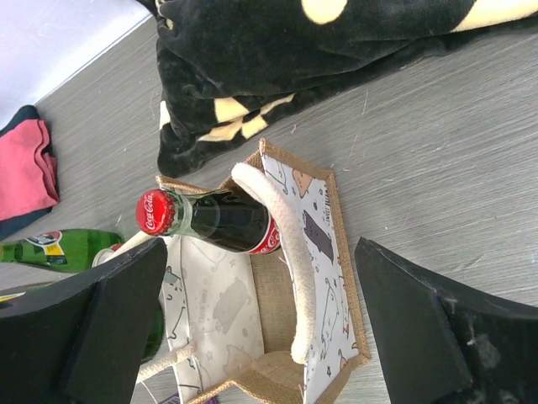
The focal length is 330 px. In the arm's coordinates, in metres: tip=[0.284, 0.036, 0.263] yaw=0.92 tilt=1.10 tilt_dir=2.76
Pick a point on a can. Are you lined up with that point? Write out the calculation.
Can: at (102, 254)
Spot straight below the gripper: (368, 252)
Offset right in the picture ≈ -0.296 m
Offset up in the picture ≈ -0.001 m
Picture right, in the arm's axes = (cos(yaw), sin(yaw)) = (cos(0.92), sin(0.92)) = (0.606, 0.796)
Picture up, in the arm's axes = (-sin(yaw), cos(yaw)) = (-0.796, 0.606)
Move = offset right × picture right + offset up × picture up = -0.296 × (0.606, 0.796) + (-0.001) × (-0.796, 0.606) = (-0.179, -0.236) m
Goal = tip + move = (0.284, 0.036) + (-0.179, -0.236) = (0.105, -0.200) m
Length of the move = √((-0.179)² + (-0.236)²) = 0.296 m
Lined up (within 0.02 m)? 0.296 ≥ 0.02, so no
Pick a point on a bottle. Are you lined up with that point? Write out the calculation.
Bottle: at (70, 252)
Spot straight below the gripper: (368, 252)
Offset right in the picture ≈ -0.395 m
Offset up in the picture ≈ 0.004 m
Picture right, in the arm's axes = (cos(yaw), sin(yaw)) = (cos(0.92), sin(0.92)) = (0.606, 0.796)
Picture up, in the arm's axes = (-sin(yaw), cos(yaw)) = (-0.796, 0.606)
Move = offset right × picture right + offset up × picture up = -0.395 × (0.606, 0.796) + 0.004 × (-0.796, 0.606) = (-0.243, -0.312) m
Goal = tip + move = (0.284, 0.036) + (-0.243, -0.312) = (0.041, -0.276) m
Length of the move = √((-0.243)² + (-0.312)²) = 0.395 m
Lined up (within 0.02 m)? 0.395 ≥ 0.02, so no
